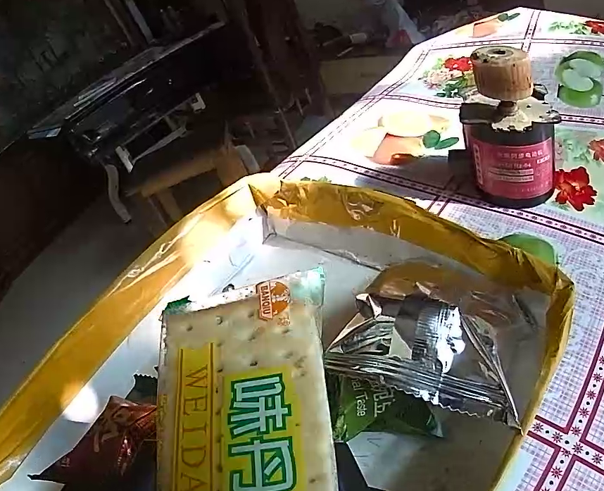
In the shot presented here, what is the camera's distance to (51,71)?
2460 millimetres

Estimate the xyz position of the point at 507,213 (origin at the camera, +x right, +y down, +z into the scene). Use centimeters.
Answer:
(12.3, -2.4, 24.0)

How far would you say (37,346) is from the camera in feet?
5.480

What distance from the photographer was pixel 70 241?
2.386 m

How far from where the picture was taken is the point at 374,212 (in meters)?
0.212

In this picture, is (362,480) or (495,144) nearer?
(362,480)

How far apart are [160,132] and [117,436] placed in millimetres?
1885

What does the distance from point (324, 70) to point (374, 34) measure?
1.170 ft

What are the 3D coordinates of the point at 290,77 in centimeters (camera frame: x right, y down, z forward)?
(-2.5, -60.5, 147.4)

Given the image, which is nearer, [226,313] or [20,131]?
[226,313]

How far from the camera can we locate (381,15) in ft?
6.548

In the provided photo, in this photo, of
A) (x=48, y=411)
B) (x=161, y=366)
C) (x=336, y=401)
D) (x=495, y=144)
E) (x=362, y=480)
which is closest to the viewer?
(x=362, y=480)

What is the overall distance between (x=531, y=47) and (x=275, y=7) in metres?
1.219

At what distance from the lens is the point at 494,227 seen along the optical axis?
0.767 ft

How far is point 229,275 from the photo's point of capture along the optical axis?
253 mm

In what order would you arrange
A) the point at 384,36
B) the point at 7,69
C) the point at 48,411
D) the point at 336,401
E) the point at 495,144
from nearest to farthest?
the point at 336,401
the point at 48,411
the point at 495,144
the point at 384,36
the point at 7,69

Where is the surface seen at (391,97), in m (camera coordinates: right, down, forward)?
(0.087, -0.145, 0.396)

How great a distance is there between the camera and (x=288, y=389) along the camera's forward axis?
0.332ft

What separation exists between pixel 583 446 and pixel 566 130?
235mm

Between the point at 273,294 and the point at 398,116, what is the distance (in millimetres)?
286

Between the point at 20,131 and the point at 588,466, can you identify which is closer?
the point at 588,466

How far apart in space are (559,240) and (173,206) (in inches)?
59.03

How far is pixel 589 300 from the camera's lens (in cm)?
17.6
